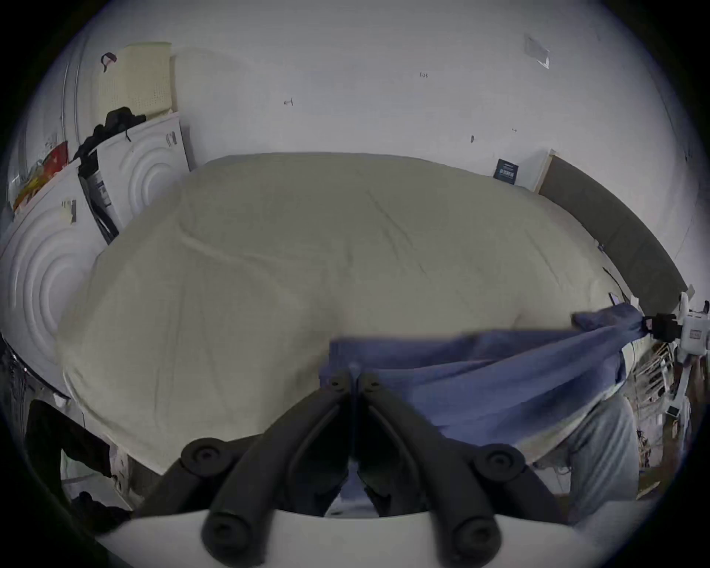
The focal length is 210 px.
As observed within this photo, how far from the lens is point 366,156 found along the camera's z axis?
2.784ft

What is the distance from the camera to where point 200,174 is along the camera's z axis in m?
0.651

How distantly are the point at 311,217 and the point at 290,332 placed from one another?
0.258 metres

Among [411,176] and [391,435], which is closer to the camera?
[391,435]

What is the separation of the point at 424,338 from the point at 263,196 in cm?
48.9

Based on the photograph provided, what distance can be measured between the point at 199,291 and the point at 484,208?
738 mm

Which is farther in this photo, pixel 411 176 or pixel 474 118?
pixel 474 118

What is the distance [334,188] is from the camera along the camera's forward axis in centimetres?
51.7

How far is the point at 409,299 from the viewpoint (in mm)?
282

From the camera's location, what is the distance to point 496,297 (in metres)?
0.299

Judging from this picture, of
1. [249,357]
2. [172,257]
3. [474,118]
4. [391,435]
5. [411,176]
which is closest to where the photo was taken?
[391,435]

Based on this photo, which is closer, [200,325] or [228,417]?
[228,417]

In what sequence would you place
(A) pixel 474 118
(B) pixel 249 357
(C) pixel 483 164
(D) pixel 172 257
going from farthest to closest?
(C) pixel 483 164
(A) pixel 474 118
(D) pixel 172 257
(B) pixel 249 357

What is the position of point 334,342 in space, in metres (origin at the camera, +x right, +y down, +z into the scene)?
(-0.025, 0.065, 0.231)

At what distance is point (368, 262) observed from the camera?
0.324 m

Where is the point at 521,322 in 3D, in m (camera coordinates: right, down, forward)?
(0.269, 0.061, 0.268)

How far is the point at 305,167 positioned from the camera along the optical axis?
0.657 meters

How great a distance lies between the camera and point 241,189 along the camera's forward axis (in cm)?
50.9

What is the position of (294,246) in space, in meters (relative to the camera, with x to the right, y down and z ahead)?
(-0.103, -0.065, 0.340)

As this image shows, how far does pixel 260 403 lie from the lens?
17.6 cm

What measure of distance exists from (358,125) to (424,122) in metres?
0.340

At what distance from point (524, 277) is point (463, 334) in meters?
0.241

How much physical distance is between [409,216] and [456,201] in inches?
9.14
